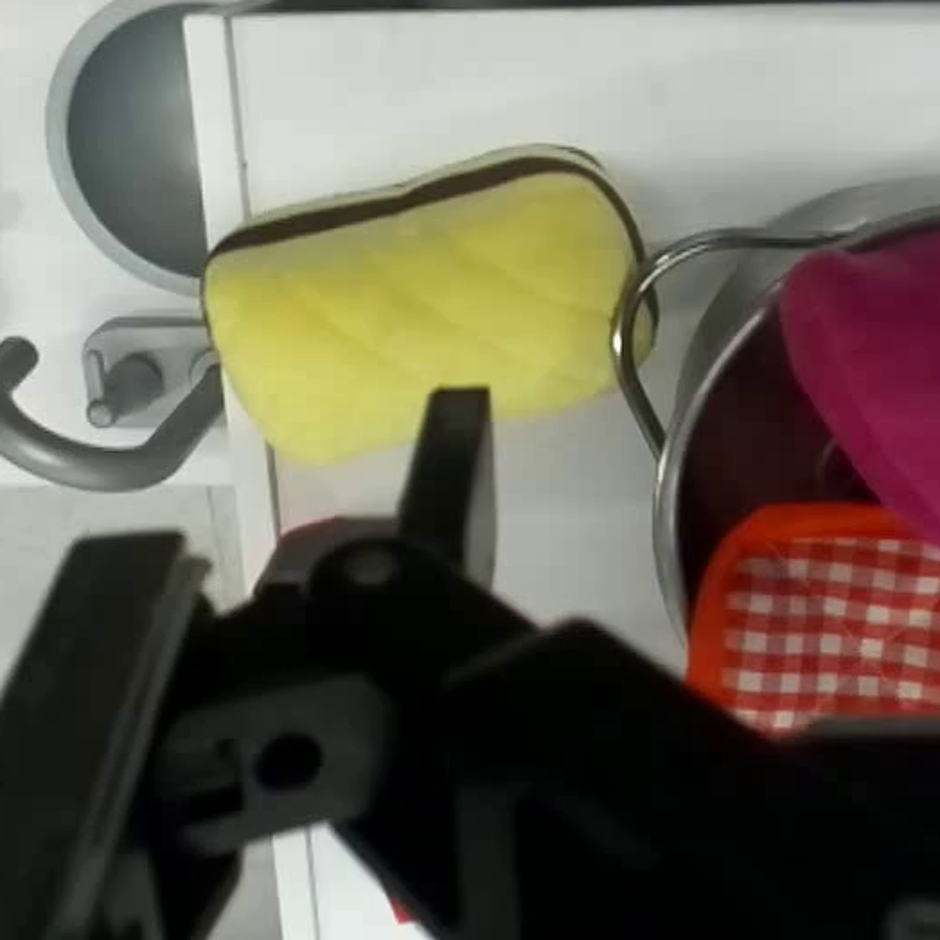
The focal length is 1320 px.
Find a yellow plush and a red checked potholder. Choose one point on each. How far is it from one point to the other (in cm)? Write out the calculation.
Yellow plush: at (385, 295), depth ≈ 24.2 cm
Red checked potholder: at (858, 622), depth ≈ 24.9 cm
Gap across the image ≈ 10.7 cm
Depth gap = 24.9 - 24.2 = 0.7 cm
Straight-line distance = √(gap across the image² + depth gap²) = √(10.7² + 0.7²) = 10.7 cm
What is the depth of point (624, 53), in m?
0.281
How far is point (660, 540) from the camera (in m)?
0.247
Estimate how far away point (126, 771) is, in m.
0.090
